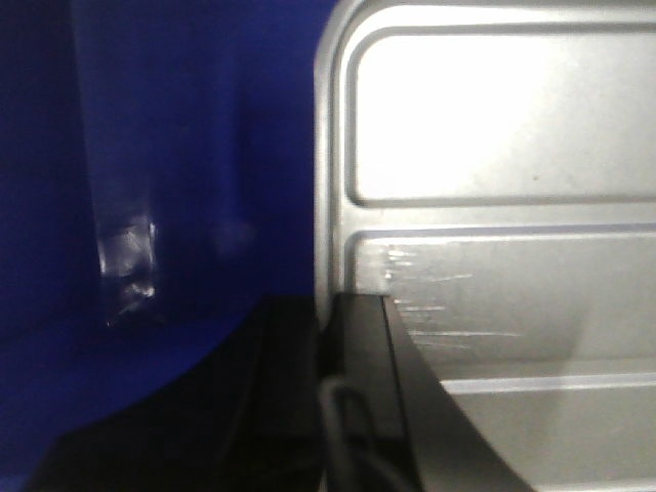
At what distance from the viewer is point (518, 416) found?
0.129m

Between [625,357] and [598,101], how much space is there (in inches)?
2.55

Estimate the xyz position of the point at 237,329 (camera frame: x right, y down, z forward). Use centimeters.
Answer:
(-1.5, 2.0, 9.7)

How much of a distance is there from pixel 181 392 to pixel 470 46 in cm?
9.1

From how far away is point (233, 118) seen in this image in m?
0.322

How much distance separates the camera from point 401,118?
11.4cm

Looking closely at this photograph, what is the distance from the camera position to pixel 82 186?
316 mm

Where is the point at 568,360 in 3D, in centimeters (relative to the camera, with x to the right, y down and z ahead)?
(6.3, 3.5, 12.9)

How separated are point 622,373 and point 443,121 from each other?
0.080m

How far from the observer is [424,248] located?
0.392ft

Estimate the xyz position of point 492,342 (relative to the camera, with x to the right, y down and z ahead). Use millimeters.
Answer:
(44, 30, 128)

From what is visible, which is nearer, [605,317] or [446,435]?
[446,435]

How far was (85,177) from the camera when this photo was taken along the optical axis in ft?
1.045

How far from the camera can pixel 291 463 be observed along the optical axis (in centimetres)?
7.1

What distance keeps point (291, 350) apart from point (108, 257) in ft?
0.884

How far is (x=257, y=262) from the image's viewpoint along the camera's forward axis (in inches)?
12.93

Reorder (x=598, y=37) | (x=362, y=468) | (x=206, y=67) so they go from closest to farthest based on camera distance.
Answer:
(x=362, y=468)
(x=598, y=37)
(x=206, y=67)

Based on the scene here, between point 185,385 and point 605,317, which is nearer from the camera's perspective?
point 185,385

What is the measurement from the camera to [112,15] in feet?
1.042

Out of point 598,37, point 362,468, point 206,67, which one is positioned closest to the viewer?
point 362,468

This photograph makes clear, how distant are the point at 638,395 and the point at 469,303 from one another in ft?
0.167

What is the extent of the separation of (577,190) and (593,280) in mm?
24

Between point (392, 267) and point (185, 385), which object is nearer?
point (185, 385)
